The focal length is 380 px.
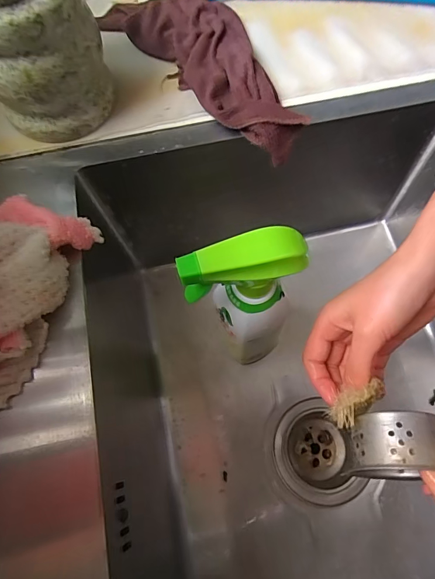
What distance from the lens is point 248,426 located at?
0.428 metres

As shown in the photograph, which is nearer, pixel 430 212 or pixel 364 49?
pixel 430 212

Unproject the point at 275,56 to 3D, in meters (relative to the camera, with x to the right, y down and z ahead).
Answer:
(0.058, -0.227, 0.372)

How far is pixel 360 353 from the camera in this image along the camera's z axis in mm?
260

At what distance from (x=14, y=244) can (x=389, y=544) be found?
1.444ft

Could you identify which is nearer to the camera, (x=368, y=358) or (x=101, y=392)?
(x=368, y=358)

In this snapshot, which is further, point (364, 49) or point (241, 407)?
point (241, 407)

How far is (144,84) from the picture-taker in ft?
1.223

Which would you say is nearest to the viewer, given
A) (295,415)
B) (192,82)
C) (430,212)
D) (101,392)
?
(430,212)

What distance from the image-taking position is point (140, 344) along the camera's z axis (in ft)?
1.766

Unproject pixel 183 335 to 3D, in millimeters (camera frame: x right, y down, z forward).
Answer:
(-42, 60, 488)

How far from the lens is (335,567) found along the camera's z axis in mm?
365

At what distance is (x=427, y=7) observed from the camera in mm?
385

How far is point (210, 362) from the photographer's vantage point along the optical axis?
47.1 cm

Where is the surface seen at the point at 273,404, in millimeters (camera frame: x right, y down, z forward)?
(66, 135, 437)

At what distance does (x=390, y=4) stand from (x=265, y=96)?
0.195 metres

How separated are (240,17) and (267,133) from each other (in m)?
0.172

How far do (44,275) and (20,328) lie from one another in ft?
0.130

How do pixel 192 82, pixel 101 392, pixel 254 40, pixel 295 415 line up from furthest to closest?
pixel 101 392 → pixel 295 415 → pixel 254 40 → pixel 192 82

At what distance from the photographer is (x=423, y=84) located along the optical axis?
1.165 feet

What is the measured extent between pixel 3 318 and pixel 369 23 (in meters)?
0.432

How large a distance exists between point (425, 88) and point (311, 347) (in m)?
0.273

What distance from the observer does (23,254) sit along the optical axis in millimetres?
274
